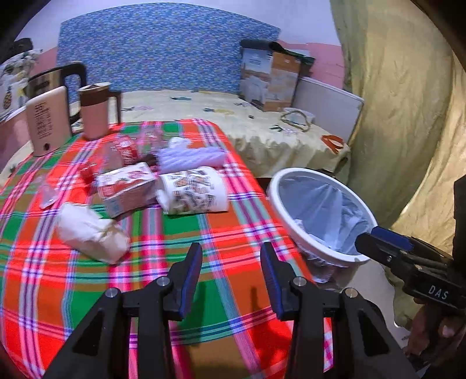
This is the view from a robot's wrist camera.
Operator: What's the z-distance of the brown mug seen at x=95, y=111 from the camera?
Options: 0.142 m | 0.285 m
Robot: 0.285 m
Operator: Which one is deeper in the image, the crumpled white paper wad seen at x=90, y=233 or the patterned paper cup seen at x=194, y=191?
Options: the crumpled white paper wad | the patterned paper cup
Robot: the patterned paper cup
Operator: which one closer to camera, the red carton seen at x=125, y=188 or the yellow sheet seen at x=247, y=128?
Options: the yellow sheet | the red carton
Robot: the red carton
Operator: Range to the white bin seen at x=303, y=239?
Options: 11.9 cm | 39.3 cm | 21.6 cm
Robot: 21.6 cm
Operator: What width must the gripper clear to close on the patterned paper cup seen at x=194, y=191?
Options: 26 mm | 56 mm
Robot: 56 mm
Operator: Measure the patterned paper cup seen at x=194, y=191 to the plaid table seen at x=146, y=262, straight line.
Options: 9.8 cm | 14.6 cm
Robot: 9.8 cm
